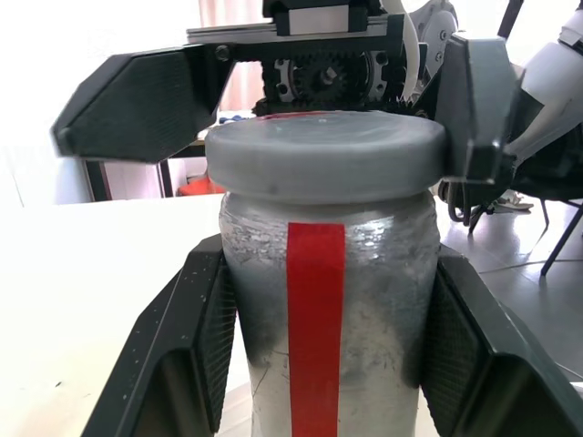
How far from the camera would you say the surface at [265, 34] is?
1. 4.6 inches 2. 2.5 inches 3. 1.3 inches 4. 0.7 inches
1.

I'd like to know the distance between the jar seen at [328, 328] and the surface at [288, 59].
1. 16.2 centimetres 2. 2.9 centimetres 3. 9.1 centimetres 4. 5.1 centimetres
3.

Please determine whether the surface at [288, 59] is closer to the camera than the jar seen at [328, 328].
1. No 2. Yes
1.

